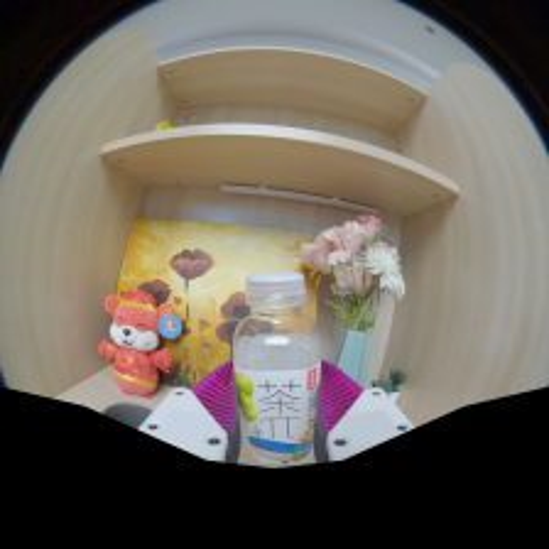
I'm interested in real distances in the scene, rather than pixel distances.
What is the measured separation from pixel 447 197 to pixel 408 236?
189mm

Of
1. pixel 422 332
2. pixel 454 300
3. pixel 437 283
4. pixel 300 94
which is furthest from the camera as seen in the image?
pixel 300 94

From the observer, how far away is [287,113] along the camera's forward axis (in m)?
0.521

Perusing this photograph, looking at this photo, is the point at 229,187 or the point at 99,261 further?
the point at 229,187

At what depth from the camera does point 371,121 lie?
49.8 centimetres

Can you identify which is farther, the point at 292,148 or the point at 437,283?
the point at 437,283

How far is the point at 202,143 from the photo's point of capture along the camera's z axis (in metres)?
0.304

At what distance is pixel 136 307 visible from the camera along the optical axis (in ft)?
1.160

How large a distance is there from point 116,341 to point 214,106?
71.9cm

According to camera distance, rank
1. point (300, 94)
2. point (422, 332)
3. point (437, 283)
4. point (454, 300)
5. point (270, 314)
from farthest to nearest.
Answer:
1. point (300, 94)
2. point (422, 332)
3. point (437, 283)
4. point (454, 300)
5. point (270, 314)

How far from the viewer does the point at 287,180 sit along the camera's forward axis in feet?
1.459

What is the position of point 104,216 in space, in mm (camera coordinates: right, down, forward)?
(-391, -130, 356)

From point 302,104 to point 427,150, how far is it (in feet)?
1.270

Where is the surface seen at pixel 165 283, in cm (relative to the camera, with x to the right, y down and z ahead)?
(-25.4, 2.2, 45.2)

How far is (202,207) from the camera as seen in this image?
526mm

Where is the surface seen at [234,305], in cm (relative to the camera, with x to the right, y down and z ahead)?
(-8.7, 6.6, 44.6)

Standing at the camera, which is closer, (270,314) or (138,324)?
(270,314)

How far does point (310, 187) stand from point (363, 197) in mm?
133

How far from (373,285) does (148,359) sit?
0.469m

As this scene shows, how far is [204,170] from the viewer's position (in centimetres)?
42.0

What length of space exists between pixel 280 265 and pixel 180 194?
34.7cm

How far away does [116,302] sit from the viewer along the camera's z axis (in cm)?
35.7

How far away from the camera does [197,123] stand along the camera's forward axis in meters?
0.519
